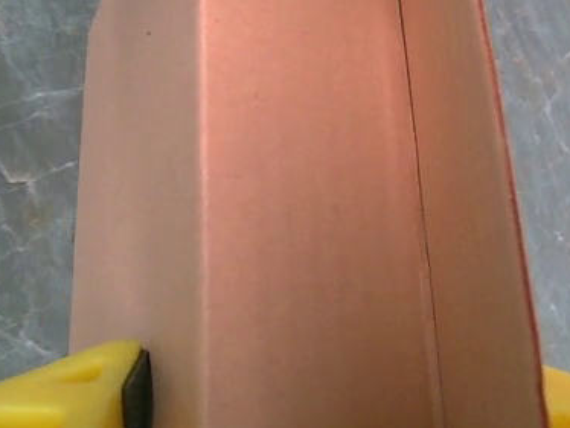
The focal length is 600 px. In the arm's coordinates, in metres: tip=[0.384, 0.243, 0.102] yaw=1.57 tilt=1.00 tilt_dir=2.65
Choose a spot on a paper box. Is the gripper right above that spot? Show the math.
Paper box: pixel (297, 172)
Spot straight below the gripper: (305, 375)
Error right in the picture ≈ -0.016 m
Error up in the picture ≈ 0.024 m
Picture right, in the arm's axes = (cos(yaw), sin(yaw)) = (cos(1.57), sin(1.57)) = (0.001, 1.000)
Picture up, in the arm's axes = (-sin(yaw), cos(yaw)) = (-1.000, 0.001)
Move = error right · picture right + error up · picture up = -0.016 · (0.001, 1.000) + 0.024 · (-1.000, 0.001) = (-0.024, -0.016) m
Goal = tip + move = (0.384, 0.243) + (-0.024, -0.016) = (0.360, 0.227) m
Length of the move = √((-0.024)² + (-0.016)²) = 0.029 m
Lined up (within 0.02 m)? 0.029 ≥ 0.02, so no
